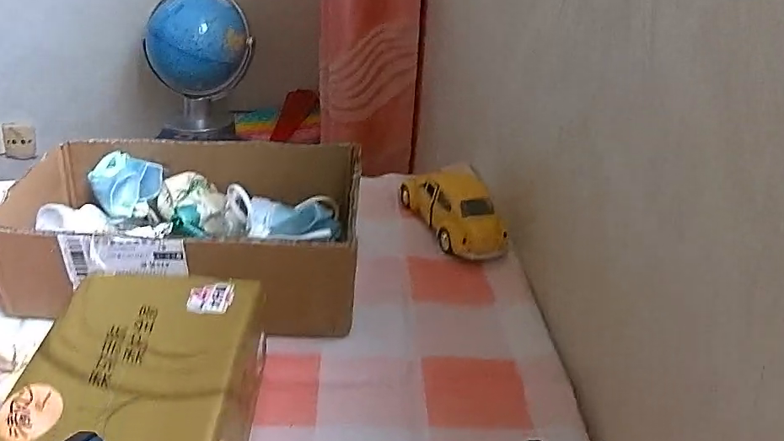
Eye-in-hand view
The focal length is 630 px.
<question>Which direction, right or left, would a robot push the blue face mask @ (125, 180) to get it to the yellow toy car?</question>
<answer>right</answer>
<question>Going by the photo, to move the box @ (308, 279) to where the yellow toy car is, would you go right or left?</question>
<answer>right</answer>
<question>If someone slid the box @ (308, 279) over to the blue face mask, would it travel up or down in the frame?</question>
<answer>up</answer>
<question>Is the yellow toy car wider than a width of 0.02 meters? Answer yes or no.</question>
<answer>Yes.</answer>
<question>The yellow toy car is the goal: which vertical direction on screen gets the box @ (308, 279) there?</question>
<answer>up</answer>
